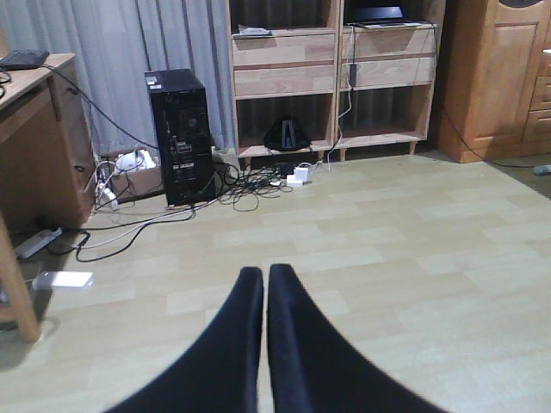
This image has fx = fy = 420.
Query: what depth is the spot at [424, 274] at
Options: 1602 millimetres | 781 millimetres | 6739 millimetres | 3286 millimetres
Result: 1602 millimetres
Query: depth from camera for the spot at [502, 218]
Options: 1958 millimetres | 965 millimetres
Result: 1958 millimetres
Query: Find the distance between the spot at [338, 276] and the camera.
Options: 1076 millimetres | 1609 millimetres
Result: 1609 millimetres
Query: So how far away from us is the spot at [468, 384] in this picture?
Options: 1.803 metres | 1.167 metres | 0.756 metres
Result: 1.167 metres
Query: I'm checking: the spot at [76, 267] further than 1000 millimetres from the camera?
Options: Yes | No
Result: Yes
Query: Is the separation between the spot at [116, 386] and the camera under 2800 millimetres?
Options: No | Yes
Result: Yes
